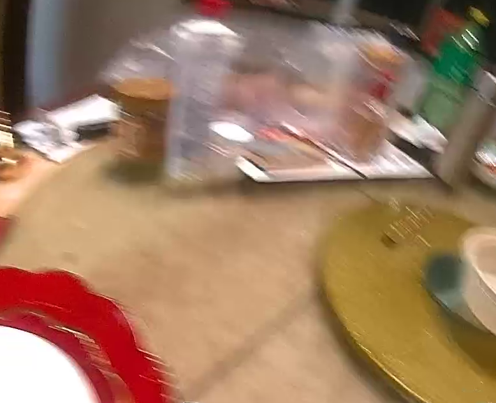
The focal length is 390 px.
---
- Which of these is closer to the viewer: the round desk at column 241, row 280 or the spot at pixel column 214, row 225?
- the round desk at column 241, row 280
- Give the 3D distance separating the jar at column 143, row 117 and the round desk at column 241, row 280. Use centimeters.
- 19.7 centimetres
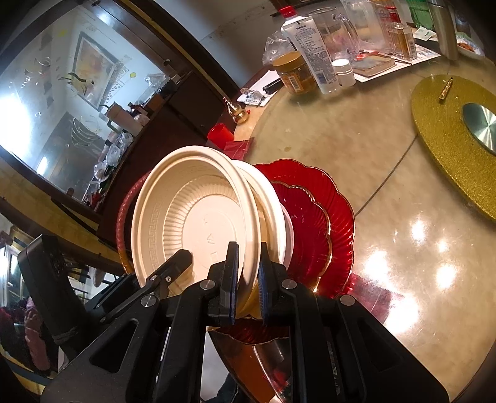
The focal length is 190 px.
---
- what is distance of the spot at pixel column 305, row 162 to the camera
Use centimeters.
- 29.5 centimetres
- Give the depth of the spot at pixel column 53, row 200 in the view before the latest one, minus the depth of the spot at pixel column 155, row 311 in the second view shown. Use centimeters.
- 33.2 centimetres
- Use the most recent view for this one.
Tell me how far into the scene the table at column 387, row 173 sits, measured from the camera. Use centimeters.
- 20.6 centimetres
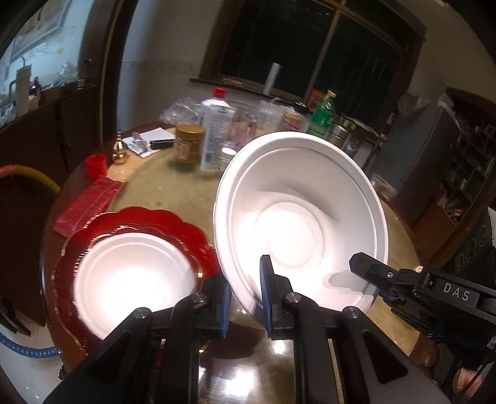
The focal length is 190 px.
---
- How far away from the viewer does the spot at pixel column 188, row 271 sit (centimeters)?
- 18.7 centimetres
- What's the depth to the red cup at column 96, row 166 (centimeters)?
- 33.0 centimetres
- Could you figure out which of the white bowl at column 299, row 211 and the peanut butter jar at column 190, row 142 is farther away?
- the peanut butter jar
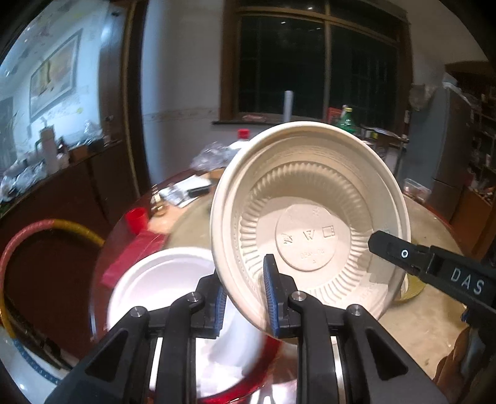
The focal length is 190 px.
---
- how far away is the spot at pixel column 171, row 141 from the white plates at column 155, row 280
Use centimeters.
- 173.7 centimetres
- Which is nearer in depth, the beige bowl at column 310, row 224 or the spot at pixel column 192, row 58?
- the beige bowl at column 310, row 224
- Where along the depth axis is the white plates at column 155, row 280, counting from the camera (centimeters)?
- 18.1 centimetres
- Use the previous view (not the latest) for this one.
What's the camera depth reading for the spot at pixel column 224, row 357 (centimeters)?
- 17.9 centimetres
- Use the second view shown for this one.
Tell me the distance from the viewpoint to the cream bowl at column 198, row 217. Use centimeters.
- 18.6 centimetres
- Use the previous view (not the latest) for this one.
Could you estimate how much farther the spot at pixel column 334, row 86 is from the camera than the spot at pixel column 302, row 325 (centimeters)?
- 138.2 centimetres
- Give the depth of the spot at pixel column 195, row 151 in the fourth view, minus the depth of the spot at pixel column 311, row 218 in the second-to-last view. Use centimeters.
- 150.8 centimetres
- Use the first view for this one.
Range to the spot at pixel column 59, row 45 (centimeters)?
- 157.1 centimetres
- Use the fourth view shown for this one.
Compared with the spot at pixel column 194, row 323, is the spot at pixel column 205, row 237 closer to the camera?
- no
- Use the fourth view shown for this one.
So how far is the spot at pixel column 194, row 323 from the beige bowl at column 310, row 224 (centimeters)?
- 11.4 centimetres
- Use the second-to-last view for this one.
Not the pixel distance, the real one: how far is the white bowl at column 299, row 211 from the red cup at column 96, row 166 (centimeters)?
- 42.7 centimetres
